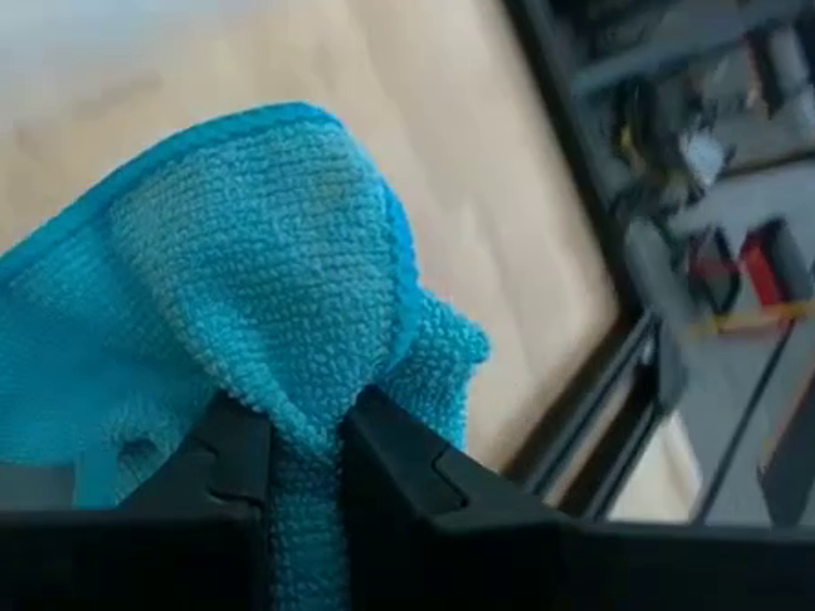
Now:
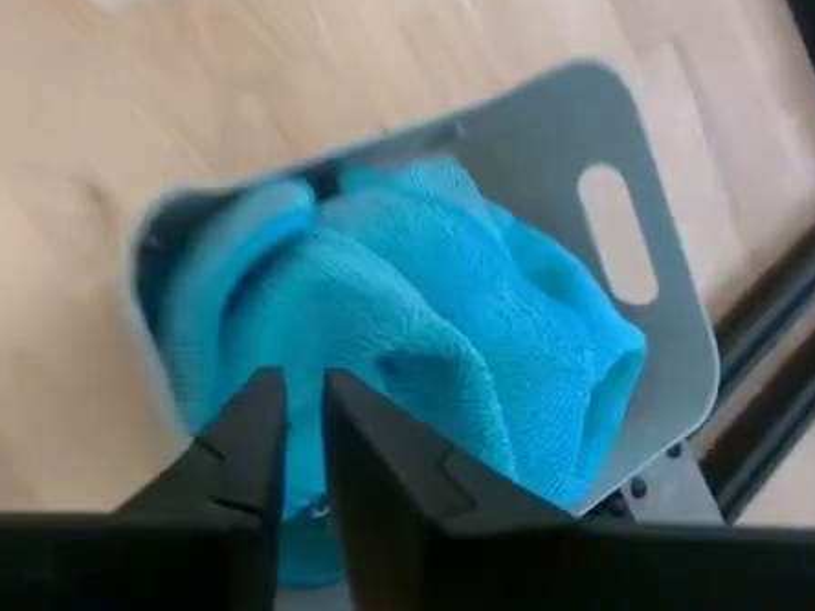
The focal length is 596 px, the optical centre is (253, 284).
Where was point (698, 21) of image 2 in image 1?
[494, 179]
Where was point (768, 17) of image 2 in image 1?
[548, 176]
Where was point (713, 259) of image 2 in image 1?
[508, 397]
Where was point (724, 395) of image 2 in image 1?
hidden
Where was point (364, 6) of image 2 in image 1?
hidden
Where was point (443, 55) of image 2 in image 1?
hidden
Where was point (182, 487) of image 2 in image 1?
on the gripper
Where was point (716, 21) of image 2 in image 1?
[508, 179]
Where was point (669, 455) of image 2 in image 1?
hidden
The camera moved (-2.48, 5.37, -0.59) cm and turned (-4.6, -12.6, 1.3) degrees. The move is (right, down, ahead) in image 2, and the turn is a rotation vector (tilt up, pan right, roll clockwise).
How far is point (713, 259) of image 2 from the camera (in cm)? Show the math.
Match in image 1: (508, 397)
Lens distortion: small
Without the rotation = (508, 397) rotated by (4.6, 12.6, -1.3) degrees = (680, 351)
Parallax in y = 351 - 259 = 92 px
Pixels from centre = 351 - 284 = 67 px
Depth = (focal length * move down - pixels from centre * move ahead) / parallax = (596 * 5.37 - 67 * (-0.59)) / 92 = (3200.52 - (-39.53)) / 92 = 3240.05 / 92 = 35.2 cm
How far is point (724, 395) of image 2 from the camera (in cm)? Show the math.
Match in image 1: hidden, so can't triangulate
Depth ~ 31.2 cm
